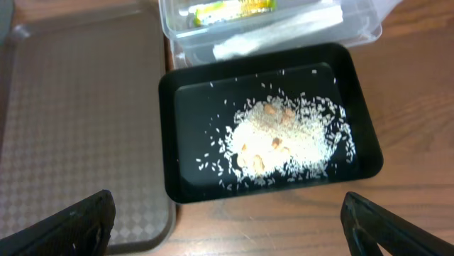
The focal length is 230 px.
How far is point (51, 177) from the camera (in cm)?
35.4
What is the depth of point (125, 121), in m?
0.363
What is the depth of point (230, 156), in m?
0.331
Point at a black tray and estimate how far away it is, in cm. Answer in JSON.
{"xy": [191, 100], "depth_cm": 35.9}
